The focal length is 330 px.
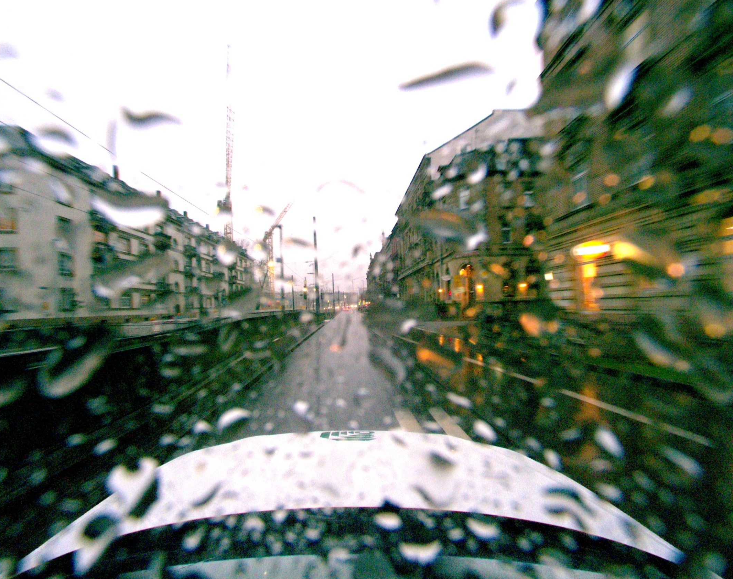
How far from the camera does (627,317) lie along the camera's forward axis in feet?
42.9

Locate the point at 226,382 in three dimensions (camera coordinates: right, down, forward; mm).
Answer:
(-2629, 1714, 5944)

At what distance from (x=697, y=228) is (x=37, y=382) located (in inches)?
726

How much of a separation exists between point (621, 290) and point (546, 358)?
6158mm

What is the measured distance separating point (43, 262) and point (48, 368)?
24.1m

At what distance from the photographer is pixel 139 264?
38726 millimetres

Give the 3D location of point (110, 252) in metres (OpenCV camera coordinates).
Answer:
(-27.19, -3.82, 33.55)

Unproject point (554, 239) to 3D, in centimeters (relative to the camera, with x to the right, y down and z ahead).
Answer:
(924, -241, 1746)

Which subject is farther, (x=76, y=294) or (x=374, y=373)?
(x=76, y=294)

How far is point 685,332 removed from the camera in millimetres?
10948

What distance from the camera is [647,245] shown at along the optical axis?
43.0 feet

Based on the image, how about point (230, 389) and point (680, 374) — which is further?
point (680, 374)

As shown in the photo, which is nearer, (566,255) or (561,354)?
(561,354)

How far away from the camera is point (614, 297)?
1385 cm

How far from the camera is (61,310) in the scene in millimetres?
25889

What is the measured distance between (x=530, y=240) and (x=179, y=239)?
48076mm

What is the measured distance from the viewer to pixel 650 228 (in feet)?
39.8

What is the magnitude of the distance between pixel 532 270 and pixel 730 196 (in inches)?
1004

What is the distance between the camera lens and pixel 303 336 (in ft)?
51.6

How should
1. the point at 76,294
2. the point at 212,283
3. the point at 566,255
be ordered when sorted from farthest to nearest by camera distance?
the point at 212,283
the point at 76,294
the point at 566,255

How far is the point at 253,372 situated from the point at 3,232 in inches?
1285

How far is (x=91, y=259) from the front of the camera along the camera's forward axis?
102ft

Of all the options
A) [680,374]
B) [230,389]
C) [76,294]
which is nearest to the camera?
[230,389]
